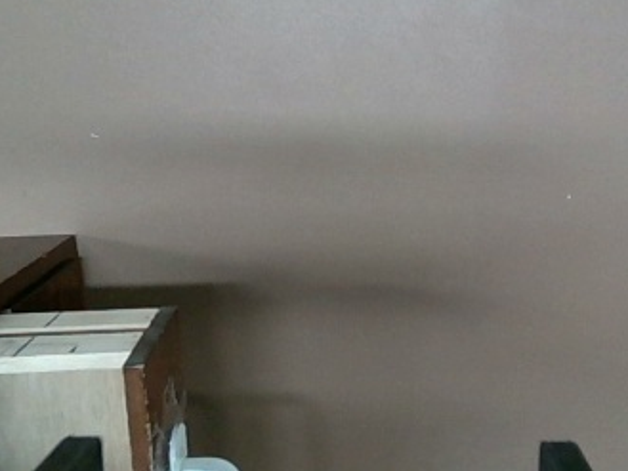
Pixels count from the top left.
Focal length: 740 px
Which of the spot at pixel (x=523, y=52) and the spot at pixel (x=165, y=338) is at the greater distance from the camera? The spot at pixel (x=523, y=52).
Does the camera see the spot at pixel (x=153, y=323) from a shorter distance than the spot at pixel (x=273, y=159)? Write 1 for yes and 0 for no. 1
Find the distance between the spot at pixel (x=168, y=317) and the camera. 0.410 m.
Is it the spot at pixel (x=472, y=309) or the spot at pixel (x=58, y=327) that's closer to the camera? The spot at pixel (x=58, y=327).
